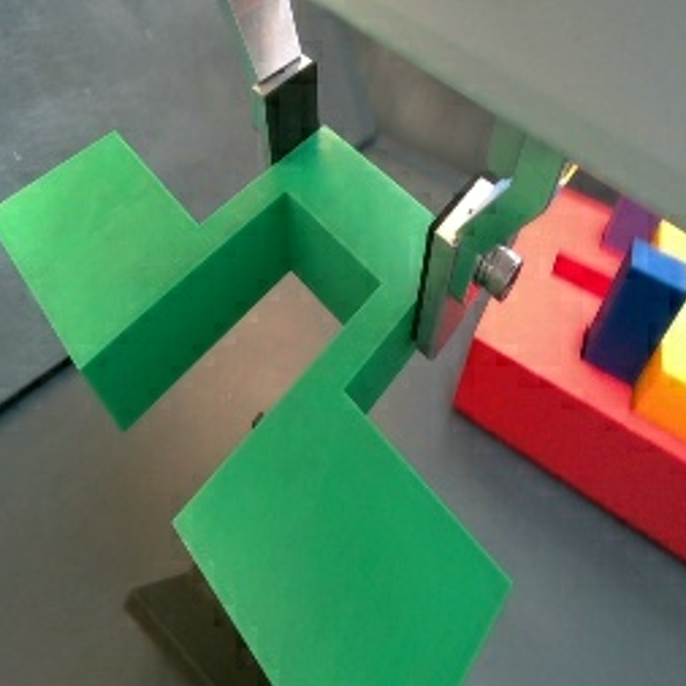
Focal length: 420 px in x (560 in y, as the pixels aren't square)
Question: Next, the distance between the surface at (x=540, y=627) and the surface at (x=104, y=397). Give it in centimetres. Digits only.
Answer: 23.1

Question: Next, the distance between the surface at (x=145, y=348) and the surface at (x=123, y=42). Give it in centimetres. Digits only.
Answer: 32.4

Question: Next, the distance between the surface at (x=345, y=364) and the surface at (x=98, y=364). Give it in centimetres. Digits only.
Answer: 6.1

Question: farther from camera: the surface at (x=353, y=519) than the surface at (x=540, y=627)? Return a boolean.
Answer: false

Question: distance camera the surface at (x=123, y=42)
Give it in centimetres. Digits only.
Answer: 34.4

Question: How far does the surface at (x=345, y=364) lie from the point of view of this shot in centimetres? Digits only.
Answer: 10.5

Question: From this vantage point, how far off is the surface at (x=145, y=348) in centimetres? Digits only.
Answer: 11.3

Question: How far away from the viewer does the surface at (x=104, y=397) sit in centimetres? Digits only.
Answer: 10.9

